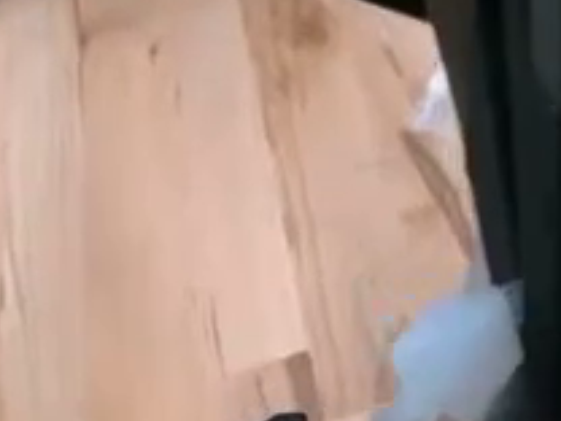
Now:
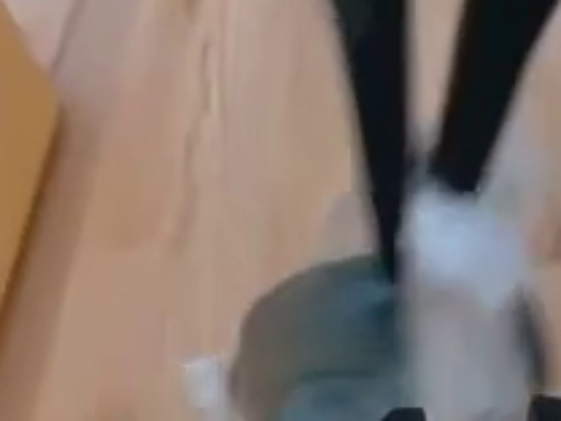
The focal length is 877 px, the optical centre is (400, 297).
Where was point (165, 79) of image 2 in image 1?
out of view
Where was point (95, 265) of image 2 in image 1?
out of view
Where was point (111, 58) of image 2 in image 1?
out of view
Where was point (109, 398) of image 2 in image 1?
out of view
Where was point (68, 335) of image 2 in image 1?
out of view
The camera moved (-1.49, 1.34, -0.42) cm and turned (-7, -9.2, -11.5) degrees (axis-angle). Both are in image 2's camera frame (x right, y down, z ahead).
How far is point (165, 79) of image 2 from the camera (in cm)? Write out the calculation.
In image 1: out of view, so can't triangulate
Estimated depth ≈ 40.9 cm
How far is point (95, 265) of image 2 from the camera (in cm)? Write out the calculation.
In image 1: out of view, so can't triangulate
Estimated depth ≈ 36.2 cm
